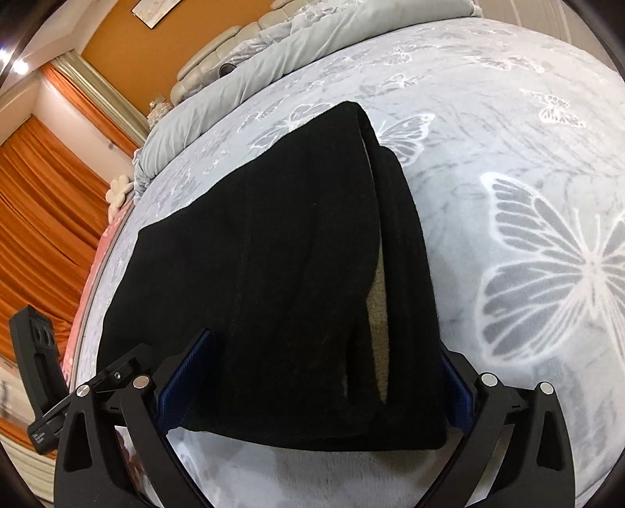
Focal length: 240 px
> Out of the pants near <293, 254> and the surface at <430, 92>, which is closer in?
the pants near <293, 254>
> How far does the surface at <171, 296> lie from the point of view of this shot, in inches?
6.3 in
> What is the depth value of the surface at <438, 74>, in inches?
8.1 in
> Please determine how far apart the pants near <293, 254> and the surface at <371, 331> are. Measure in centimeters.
5.0 cm
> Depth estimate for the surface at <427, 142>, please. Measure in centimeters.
15.7 cm
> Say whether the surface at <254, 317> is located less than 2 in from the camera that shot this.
no
